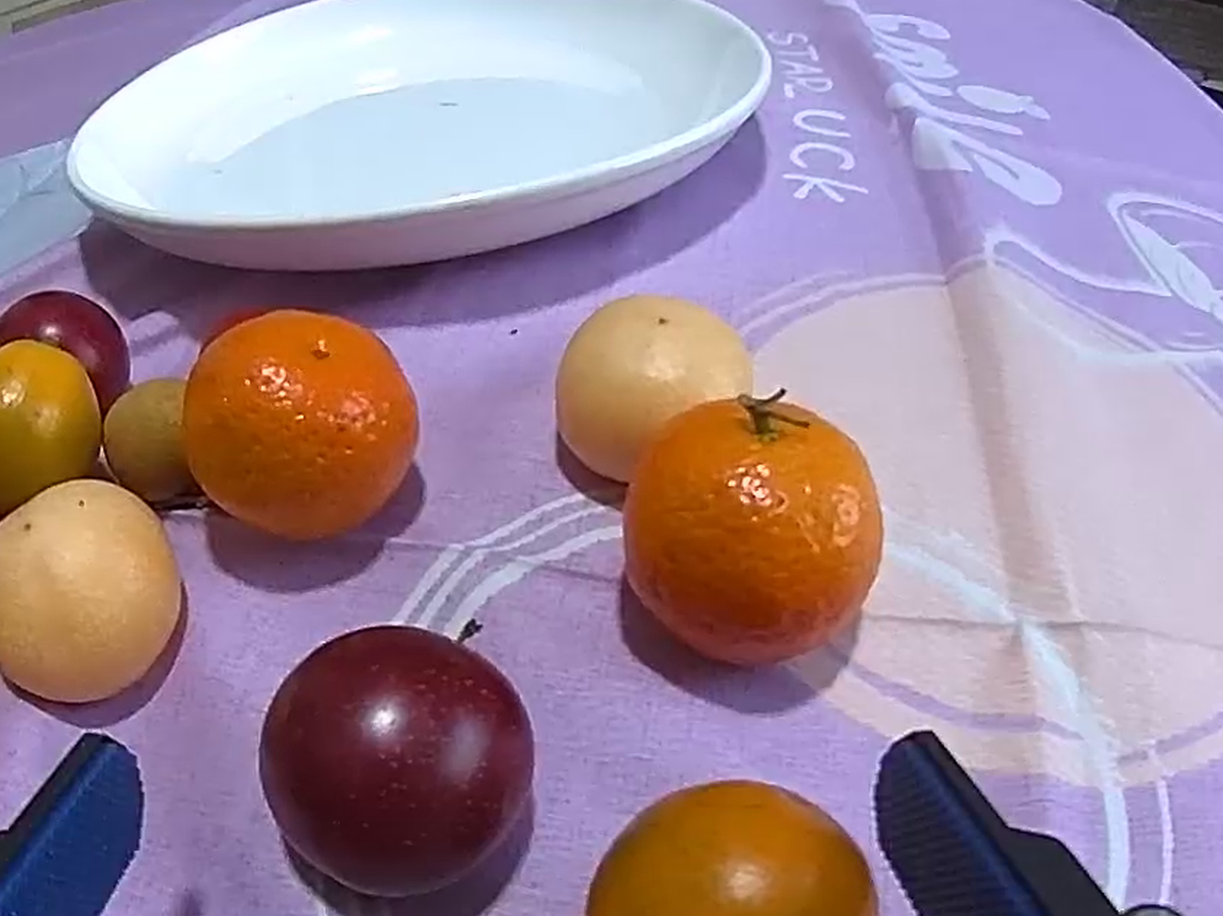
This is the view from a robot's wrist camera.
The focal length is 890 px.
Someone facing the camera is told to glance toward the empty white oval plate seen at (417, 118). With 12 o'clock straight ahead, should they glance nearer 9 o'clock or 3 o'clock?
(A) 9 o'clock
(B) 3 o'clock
(B) 3 o'clock
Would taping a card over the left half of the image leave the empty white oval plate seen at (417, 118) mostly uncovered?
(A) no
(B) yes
(A) no
